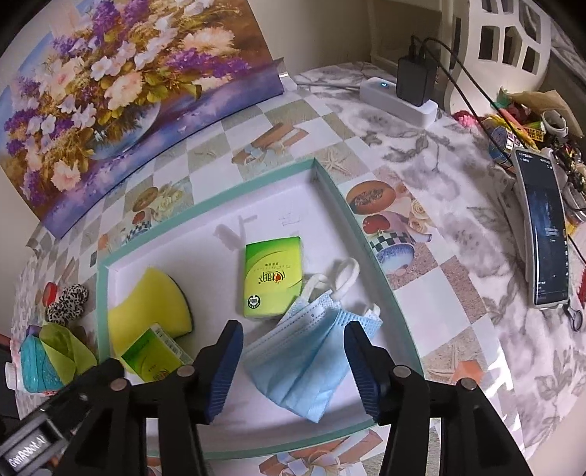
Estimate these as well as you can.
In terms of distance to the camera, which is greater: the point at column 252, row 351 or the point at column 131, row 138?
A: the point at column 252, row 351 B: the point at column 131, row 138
B
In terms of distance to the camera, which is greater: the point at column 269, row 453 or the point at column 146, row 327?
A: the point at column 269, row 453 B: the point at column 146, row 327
B
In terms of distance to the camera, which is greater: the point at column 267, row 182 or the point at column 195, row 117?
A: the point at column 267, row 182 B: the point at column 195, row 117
B
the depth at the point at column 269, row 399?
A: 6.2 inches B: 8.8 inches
A
